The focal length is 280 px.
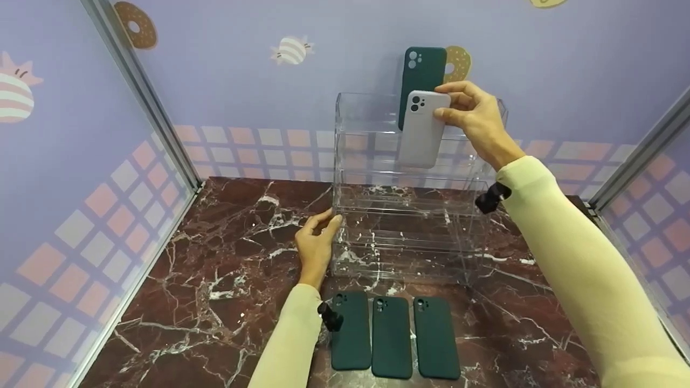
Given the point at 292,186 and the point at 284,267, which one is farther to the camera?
the point at 292,186

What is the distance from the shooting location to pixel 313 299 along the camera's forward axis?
0.481m

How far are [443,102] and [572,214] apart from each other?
256mm

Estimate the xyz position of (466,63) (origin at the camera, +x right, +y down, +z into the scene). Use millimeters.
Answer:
(250, -286, 595)

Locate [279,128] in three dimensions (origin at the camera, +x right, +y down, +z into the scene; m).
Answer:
(-0.179, -0.188, 0.746)

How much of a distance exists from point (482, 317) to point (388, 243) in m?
0.255

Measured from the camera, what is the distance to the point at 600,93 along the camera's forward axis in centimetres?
66.7

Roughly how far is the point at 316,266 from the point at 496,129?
378 mm

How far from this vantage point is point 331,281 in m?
0.638

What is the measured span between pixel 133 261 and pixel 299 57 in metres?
0.631

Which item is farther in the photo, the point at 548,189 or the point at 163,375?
the point at 163,375

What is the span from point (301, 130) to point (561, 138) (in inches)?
25.81

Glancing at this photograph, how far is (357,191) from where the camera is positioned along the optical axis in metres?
0.831

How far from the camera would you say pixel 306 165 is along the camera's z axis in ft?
2.711

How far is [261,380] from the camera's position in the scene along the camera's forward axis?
1.258 ft

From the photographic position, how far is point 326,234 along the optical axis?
1.817ft

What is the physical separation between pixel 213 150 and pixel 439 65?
63.9cm

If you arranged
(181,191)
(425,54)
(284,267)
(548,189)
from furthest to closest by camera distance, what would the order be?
(181,191), (284,267), (425,54), (548,189)

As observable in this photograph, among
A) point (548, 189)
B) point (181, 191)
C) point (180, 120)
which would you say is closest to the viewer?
point (548, 189)

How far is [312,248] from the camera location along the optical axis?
53.5 cm

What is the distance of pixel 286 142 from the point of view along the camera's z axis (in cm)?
77.2

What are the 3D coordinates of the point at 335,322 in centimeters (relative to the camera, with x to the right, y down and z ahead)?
(-2.2, 21.5, 49.6)
